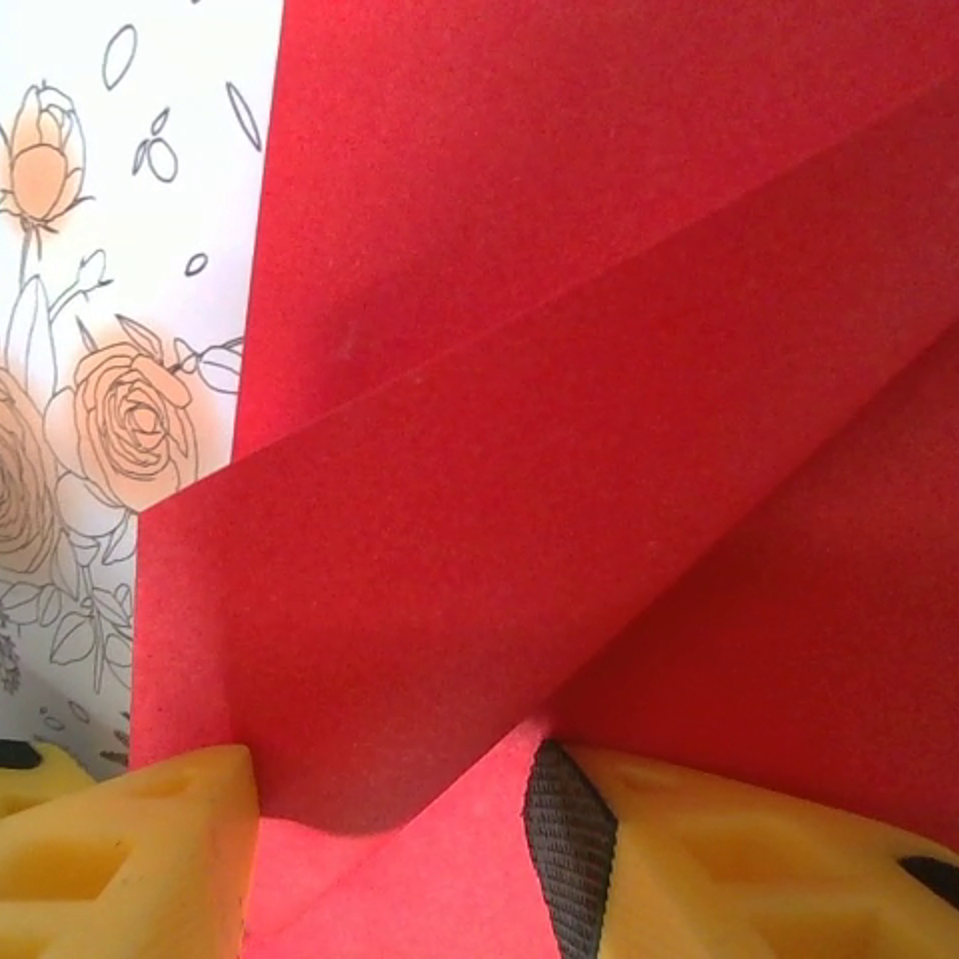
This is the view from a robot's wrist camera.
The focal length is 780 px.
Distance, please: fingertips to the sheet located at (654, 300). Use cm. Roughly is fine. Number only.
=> 6
